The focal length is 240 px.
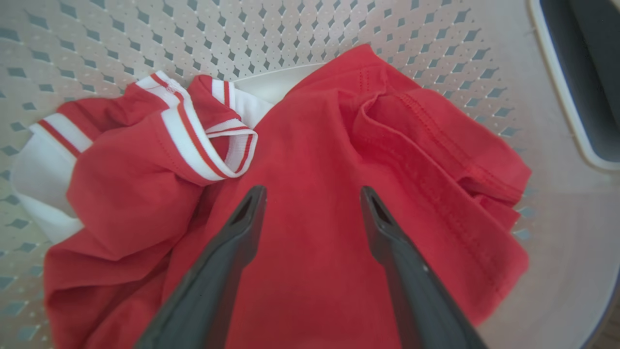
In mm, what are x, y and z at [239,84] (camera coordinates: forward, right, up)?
(184, -57, 80)

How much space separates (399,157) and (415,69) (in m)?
0.095

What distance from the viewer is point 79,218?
107 millimetres

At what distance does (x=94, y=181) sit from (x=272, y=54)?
0.139 meters

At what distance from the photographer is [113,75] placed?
0.129 m

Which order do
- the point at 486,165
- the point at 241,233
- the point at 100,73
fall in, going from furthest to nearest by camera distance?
the point at 100,73
the point at 486,165
the point at 241,233

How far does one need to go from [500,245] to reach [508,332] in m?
0.056

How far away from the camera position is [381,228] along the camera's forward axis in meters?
0.086

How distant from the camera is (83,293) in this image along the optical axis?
0.104m

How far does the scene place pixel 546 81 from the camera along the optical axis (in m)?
0.117

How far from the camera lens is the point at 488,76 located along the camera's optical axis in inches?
5.45

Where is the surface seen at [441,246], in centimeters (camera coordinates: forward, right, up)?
(10.6, 5.9, -2.8)

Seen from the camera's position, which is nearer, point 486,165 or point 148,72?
point 486,165

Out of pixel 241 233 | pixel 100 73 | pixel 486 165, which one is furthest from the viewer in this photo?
pixel 100 73

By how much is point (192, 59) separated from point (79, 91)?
66mm

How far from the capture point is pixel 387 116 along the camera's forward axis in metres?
0.128

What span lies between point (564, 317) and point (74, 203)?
24.0 centimetres

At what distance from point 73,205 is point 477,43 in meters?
0.236

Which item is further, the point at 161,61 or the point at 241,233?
the point at 161,61

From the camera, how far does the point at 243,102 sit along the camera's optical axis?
176 millimetres

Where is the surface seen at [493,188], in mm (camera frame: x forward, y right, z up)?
(109, 87, -2)

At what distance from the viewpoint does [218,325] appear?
2.50 inches

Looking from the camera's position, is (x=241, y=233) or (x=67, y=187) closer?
(x=241, y=233)
